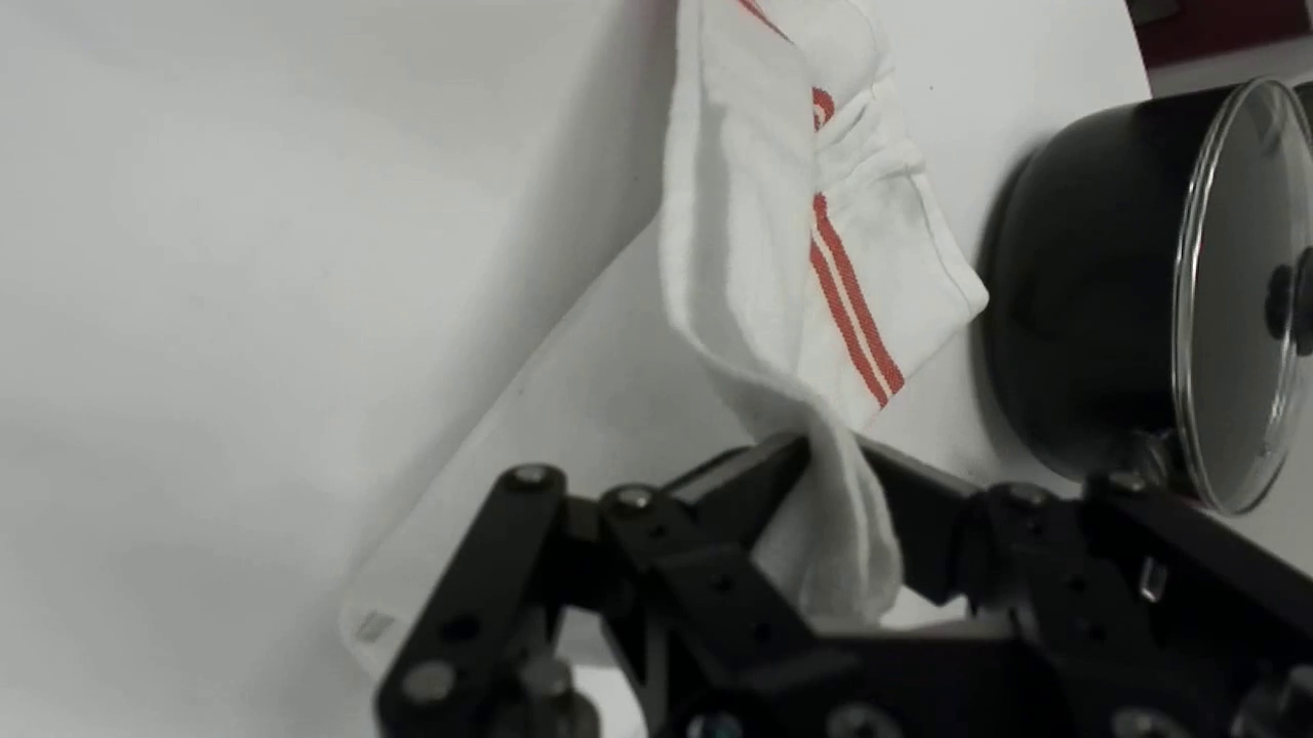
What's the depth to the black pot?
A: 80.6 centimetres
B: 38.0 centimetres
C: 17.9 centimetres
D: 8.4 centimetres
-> B
